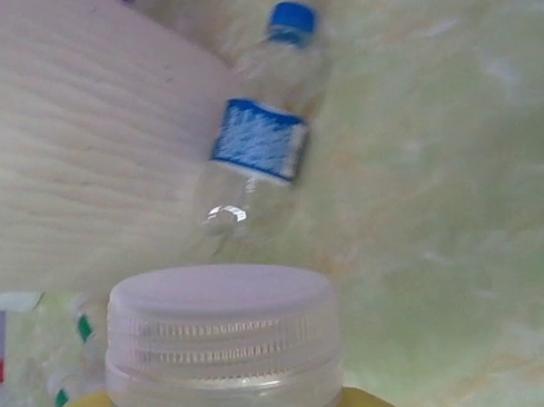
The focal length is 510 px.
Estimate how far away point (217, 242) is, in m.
0.40
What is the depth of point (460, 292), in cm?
25.5
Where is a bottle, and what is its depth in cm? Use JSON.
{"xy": [224, 377], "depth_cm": 6.4}
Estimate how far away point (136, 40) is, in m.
0.32
